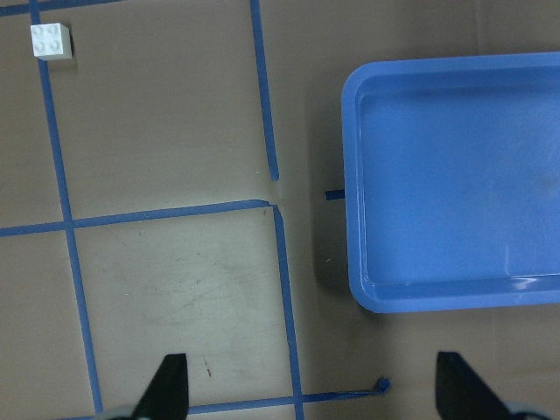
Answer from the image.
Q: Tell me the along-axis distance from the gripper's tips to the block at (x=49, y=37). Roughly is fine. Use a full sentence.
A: For the fingertips to be even with the block at (x=49, y=37), the arm must advance 29 centimetres.
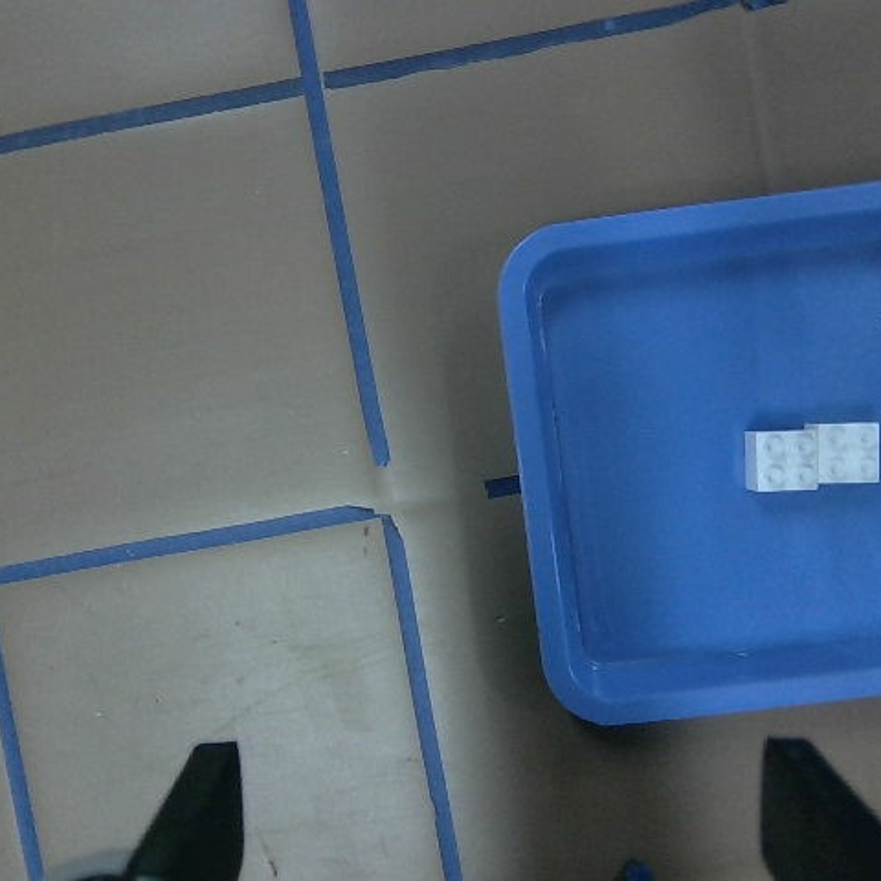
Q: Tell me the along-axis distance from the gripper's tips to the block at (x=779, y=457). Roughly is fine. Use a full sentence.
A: For the fingertips to be even with the block at (x=779, y=457), the arm must advance 30 centimetres.
